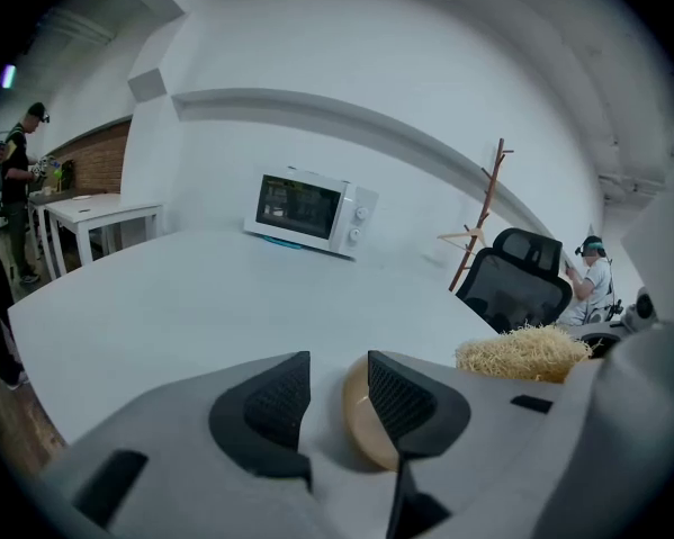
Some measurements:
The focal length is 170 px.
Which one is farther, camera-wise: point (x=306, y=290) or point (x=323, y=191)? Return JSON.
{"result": "point (x=323, y=191)"}
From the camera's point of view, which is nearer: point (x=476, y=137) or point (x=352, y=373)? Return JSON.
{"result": "point (x=352, y=373)"}
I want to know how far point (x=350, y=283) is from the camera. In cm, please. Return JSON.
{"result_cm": 43.1}
